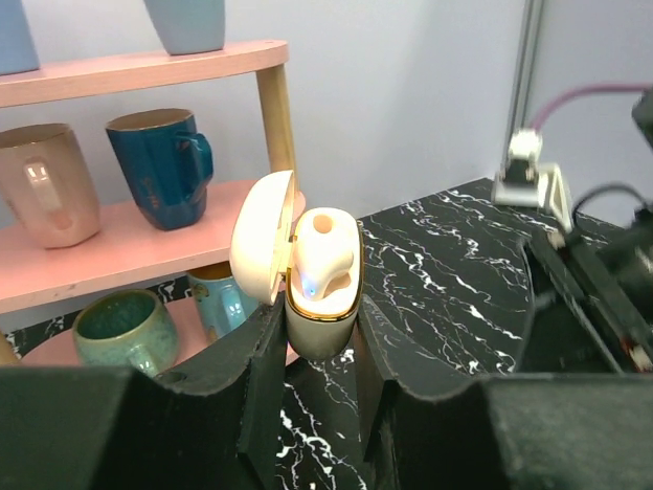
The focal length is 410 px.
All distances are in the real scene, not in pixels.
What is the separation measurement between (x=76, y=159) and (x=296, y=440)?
14.10 inches

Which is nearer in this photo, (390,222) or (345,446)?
(345,446)

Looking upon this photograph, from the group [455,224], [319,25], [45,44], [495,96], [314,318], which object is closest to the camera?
[314,318]

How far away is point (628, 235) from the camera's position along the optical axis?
0.251 metres

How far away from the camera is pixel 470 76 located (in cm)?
83.4

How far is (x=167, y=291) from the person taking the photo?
2.218 feet

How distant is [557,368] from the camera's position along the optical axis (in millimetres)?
251

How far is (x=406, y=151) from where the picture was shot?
838mm

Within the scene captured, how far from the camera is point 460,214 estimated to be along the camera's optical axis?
32.71 inches

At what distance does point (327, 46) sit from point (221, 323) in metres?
0.472

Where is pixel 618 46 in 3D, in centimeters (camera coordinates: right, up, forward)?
(51.7, 35.1, 72.2)

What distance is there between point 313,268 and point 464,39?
0.828 metres

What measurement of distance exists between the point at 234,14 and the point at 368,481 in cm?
63.5

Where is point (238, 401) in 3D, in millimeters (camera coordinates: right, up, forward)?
(-13, -23, 60)

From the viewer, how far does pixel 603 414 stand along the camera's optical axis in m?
0.032

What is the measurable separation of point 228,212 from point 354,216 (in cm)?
41.7

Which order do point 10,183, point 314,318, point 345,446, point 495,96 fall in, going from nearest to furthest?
1. point 314,318
2. point 10,183
3. point 345,446
4. point 495,96

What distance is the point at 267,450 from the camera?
0.295 ft

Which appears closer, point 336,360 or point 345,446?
point 345,446

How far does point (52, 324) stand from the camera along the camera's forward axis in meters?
0.620

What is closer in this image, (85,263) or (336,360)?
(85,263)

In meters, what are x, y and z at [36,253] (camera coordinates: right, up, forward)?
(-0.298, -0.009, 0.413)

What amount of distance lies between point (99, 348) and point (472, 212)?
70.1 centimetres
